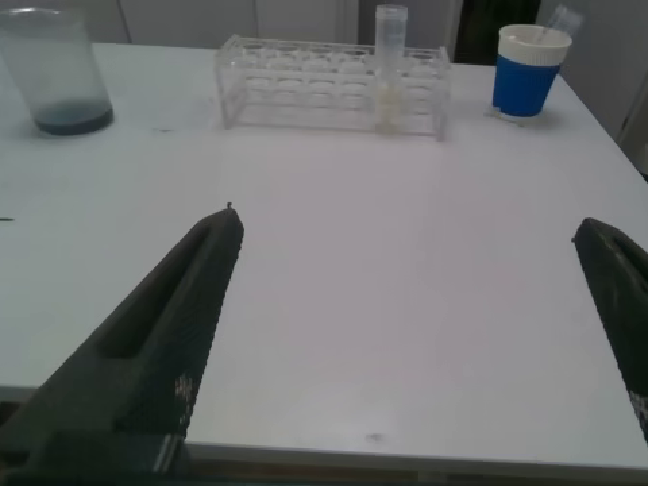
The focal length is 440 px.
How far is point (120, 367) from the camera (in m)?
0.069
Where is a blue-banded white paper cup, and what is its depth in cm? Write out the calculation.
Pixel: (532, 45)
Edge pixels: (527, 117), (537, 26)
Apparent size = √((537 − 527)² + (117 − 26)²) = 92 px
Actual size ≈ 10.2 cm
Distance = focal length × actual size ÷ apparent size = 440 × 10.2 ÷ 92 = 48.8 cm
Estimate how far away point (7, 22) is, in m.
0.401
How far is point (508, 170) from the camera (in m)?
0.435
